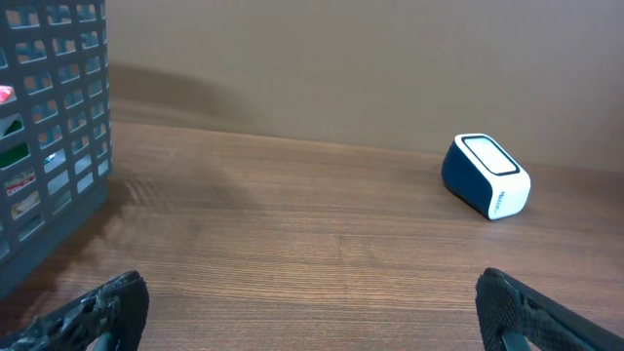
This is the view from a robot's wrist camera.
### the depth at pixel x=502, y=328, in cm? Tell me briefly.
The camera is separated from pixel x=502, y=328 by 7.9 cm.

### depth from camera for pixel x=234, y=86
In cm, please. Tell me briefly.
Pixel x=234, y=86 sits 57.5 cm from the camera.

### Pixel x=350, y=235 further away than pixel x=510, y=83?
nope

### Out of pixel x=475, y=90 and pixel x=444, y=205, which is closer in? Tell me briefly.
Measured from the camera, the closer of pixel x=475, y=90 and pixel x=444, y=205 is pixel x=444, y=205.

### How far away from the viewer does pixel x=164, y=50 sit, in cm? Tell me briefly.
The estimated depth of pixel x=164, y=50 from the camera is 53.9 cm.

### Not the pixel distance, the real one: how far is pixel x=350, y=235 from pixel x=444, y=205, in cm? Tell me briefly.
The distance from pixel x=350, y=235 to pixel x=444, y=205 is 18.2 cm.

